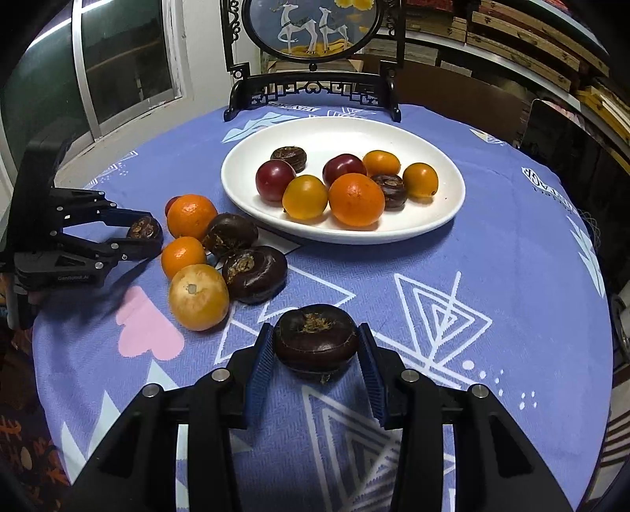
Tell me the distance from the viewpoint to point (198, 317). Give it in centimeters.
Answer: 13.0
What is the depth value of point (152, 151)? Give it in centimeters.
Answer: 36.5
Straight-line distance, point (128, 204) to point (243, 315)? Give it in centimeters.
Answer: 25.7
